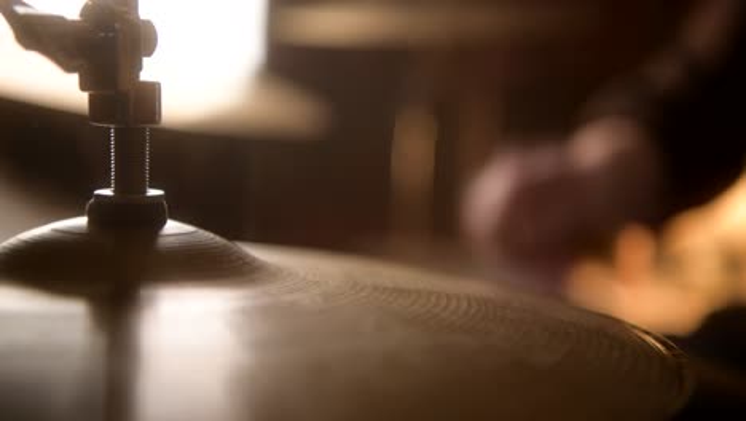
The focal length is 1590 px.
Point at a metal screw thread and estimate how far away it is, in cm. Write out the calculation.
Position in the image: (129, 160)
Edge pixels: (129, 128), (129, 193)
Span in pixels = 193 - 128 = 65 px
True span ≈ 2.3 cm
Depth = focal length · true span / span in pixels = 1590 · 2.3 / 65 = 56.3 cm
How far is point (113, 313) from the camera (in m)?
0.487
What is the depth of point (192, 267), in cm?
53.0
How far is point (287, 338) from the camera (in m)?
0.485
